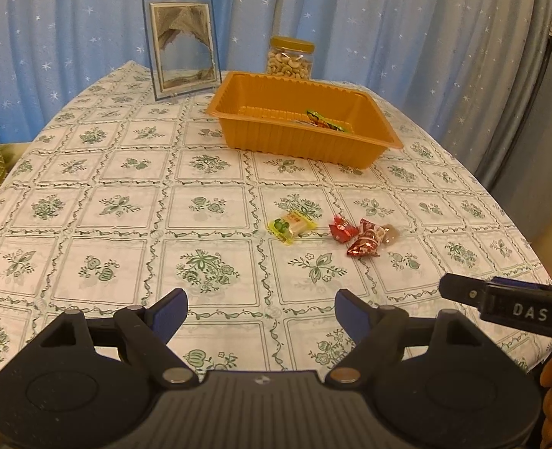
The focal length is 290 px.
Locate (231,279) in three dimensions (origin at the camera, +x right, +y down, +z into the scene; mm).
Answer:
(-38, 47, 241)

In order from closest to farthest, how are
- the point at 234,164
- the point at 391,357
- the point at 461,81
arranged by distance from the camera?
the point at 391,357, the point at 234,164, the point at 461,81

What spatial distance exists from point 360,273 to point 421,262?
0.082m

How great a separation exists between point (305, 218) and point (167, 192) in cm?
16.0

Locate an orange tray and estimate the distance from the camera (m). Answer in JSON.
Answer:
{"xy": [308, 148], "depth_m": 0.390}

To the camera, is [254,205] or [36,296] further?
[254,205]

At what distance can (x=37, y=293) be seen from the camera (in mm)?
185

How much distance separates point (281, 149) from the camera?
0.397 meters

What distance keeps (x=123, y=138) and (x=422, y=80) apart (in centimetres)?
103.3

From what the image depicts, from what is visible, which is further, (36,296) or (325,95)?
(325,95)

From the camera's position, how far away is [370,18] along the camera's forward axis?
0.697 m

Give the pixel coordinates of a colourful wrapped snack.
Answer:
(325,121)

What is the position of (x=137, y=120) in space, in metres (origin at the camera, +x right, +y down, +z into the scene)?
(-0.237, -0.181, 0.431)

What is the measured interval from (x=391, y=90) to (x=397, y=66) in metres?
0.102

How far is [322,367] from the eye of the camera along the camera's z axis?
19.4 cm

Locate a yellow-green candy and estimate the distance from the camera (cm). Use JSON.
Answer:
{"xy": [291, 226], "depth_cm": 28.5}

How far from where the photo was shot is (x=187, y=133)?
418mm

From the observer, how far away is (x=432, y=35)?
766 mm

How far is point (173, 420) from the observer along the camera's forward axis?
44 mm

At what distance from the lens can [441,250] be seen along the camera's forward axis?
1.014ft
